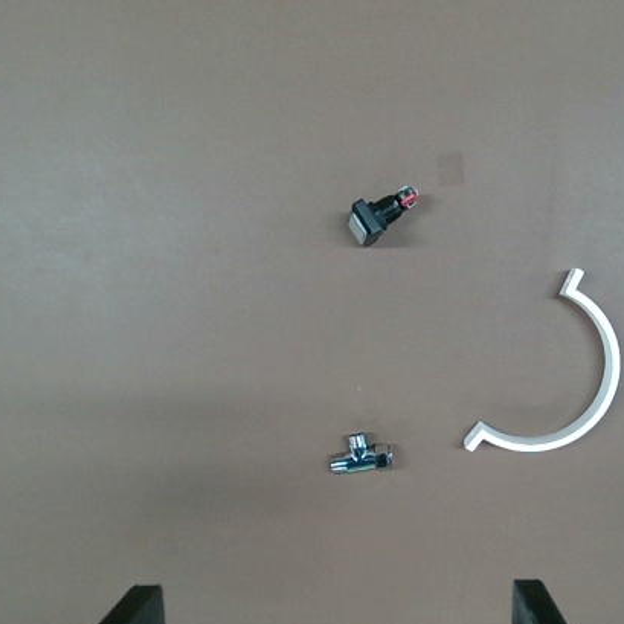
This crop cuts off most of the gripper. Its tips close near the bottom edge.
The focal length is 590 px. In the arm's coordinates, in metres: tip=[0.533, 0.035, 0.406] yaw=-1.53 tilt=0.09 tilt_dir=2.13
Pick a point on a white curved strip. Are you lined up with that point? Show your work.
White curved strip: pixel (578, 427)
Going straight down, the gripper lands at: (403, 379)
Offset right in the picture ≈ 0.163 m
Offset up in the picture ≈ -0.043 m
Picture right, in the arm's axes = (cos(yaw), sin(yaw)) = (cos(-1.53), sin(-1.53)) = (0.041, -0.999)
Picture up, in the arm's axes = (-sin(yaw), cos(yaw)) = (0.999, 0.041)
Move = offset right * picture right + offset up * picture up = 0.163 * (0.041, -0.999) + (-0.043) * (0.999, 0.041) = (-0.036, -0.165) m
Goal = tip + move = (0.533, 0.035) + (-0.036, -0.165) = (0.497, -0.130) m
Distance to move = sqrt((-0.036)^2 + (-0.165)^2) = 0.169 m
Lined up (within 0.02 m)? 0.169 >= 0.02, so no
